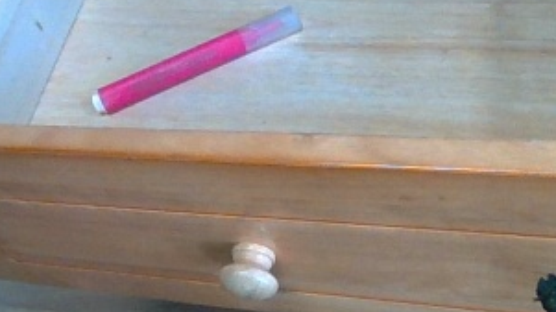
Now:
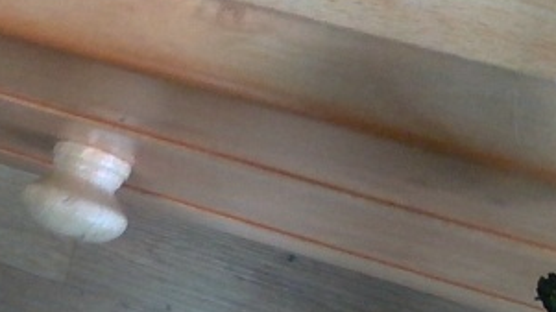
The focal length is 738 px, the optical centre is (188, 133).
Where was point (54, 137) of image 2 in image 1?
[232, 243]
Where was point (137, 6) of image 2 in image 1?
[270, 141]
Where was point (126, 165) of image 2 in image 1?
[272, 253]
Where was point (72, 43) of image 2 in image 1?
[246, 159]
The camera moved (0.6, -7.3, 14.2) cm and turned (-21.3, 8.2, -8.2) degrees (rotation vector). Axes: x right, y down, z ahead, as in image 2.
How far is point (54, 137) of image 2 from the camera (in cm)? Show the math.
Same point in image 1: (232, 243)
Lens distortion: small
Without the rotation = (232, 243) rotated by (21.3, -8.2, 8.2) degrees = (129, -37)
Shift in y = -37 − 137 = -174 px
Pixels from centre = -37 − 133 = -170 px
Depth = (focal length × move down − pixels from centre × move ahead) ÷ shift = (738 × (-7.3) − (-170) × 14.2) ÷ (-174) = (-5387.4 − (-2414)) ÷ (-174) = -2973.4 ÷ (-174) = 17.1 cm
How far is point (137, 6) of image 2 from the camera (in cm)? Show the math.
Same point in image 1: (270, 141)
Lens distortion: small
Without the rotation = (270, 141) rotated by (21.3, -8.2, 8.2) degrees = (184, -139)
Shift in y = -139 − 6 = -145 px
Pixels from centre = -139 − 133 = -272 px
Depth = (focal length × move down − pixels from centre × move ahead) ÷ shift = (738 × (-7.3) − (-272) × 14.2) ÷ (-145) = (-5387.4 − (-3862.4)) ÷ (-145) = -1525 ÷ (-145) = 10.5 cm
